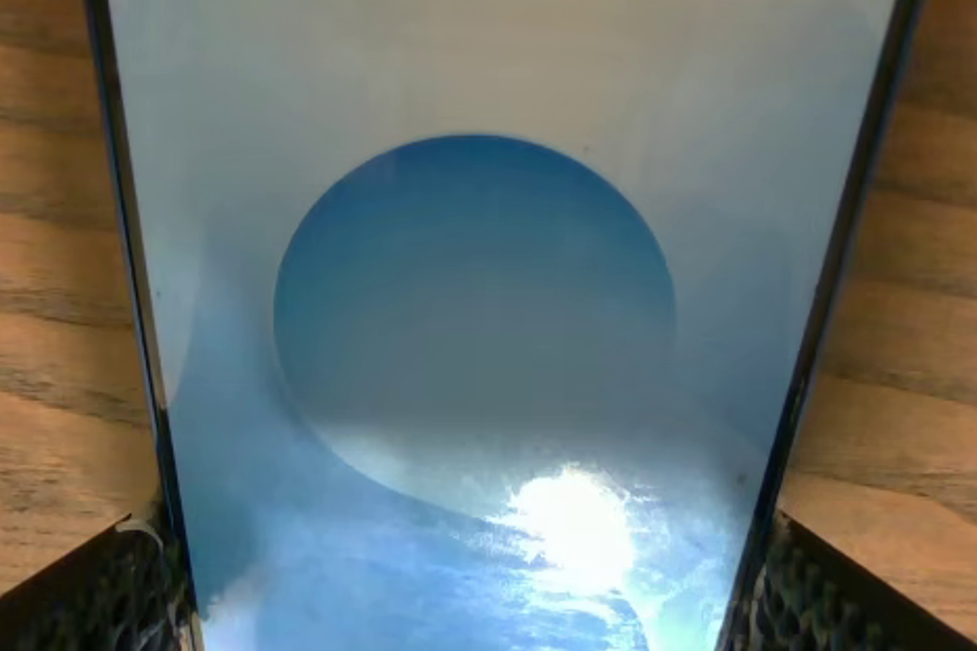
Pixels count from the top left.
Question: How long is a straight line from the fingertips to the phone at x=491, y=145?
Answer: Around 5.7 centimetres, I'd say.

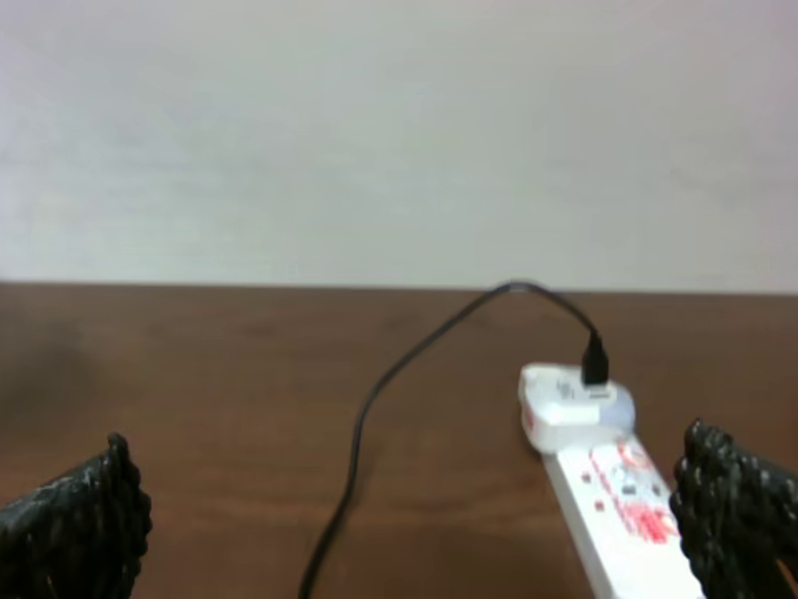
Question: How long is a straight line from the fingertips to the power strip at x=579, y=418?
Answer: Around 28.0 centimetres, I'd say.

